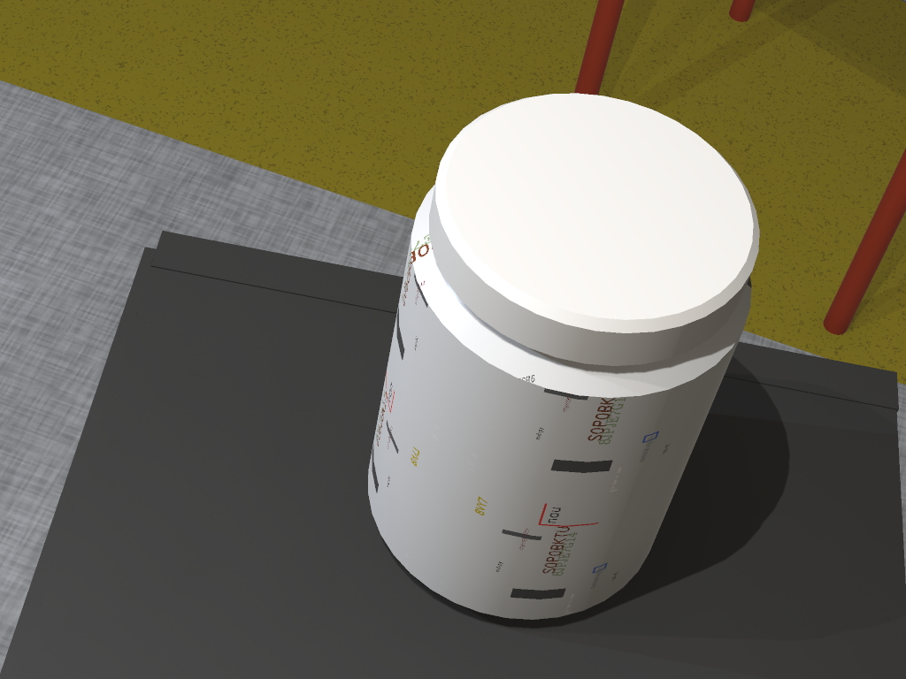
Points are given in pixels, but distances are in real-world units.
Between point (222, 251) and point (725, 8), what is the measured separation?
188.0cm

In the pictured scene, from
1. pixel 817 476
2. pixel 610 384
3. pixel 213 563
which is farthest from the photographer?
pixel 817 476

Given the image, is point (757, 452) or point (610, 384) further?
point (757, 452)

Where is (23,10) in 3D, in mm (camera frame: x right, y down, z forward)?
(-522, -400, 2101)

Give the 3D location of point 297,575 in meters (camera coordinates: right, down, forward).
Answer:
(-0.040, 0.061, 0.451)

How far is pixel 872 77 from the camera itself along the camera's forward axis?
2252mm

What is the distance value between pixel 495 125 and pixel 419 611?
0.435 feet

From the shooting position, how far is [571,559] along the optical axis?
42.5 centimetres

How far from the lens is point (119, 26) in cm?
210.6

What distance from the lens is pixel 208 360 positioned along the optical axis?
0.49 meters

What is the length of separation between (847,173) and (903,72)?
9.04 inches

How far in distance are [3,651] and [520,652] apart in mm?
351

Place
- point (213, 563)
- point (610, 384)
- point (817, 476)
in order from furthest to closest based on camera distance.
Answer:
point (817, 476) > point (213, 563) > point (610, 384)

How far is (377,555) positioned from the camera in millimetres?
458

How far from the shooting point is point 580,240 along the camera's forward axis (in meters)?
0.38

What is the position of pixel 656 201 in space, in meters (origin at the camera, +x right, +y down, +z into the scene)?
(0.045, -0.031, 0.386)

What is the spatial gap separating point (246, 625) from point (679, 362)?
13.6cm

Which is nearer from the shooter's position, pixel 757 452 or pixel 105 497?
pixel 105 497

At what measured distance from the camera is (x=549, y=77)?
85.05 inches

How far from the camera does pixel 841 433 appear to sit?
50.8 cm

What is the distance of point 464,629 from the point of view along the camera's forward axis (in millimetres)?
447

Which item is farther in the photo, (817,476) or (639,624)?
(817,476)

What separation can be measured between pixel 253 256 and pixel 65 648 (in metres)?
0.14
